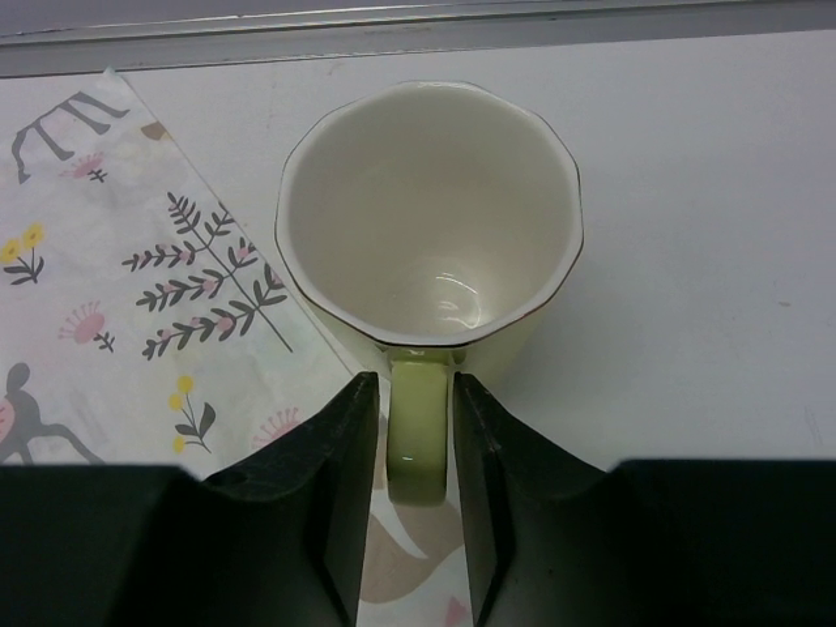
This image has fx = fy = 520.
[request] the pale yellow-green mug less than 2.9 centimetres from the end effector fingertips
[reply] no
